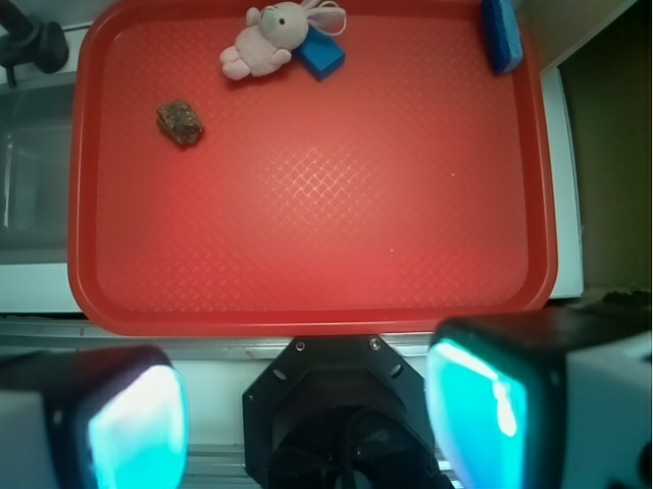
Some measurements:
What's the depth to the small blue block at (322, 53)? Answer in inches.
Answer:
11.1
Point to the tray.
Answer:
(306, 265)
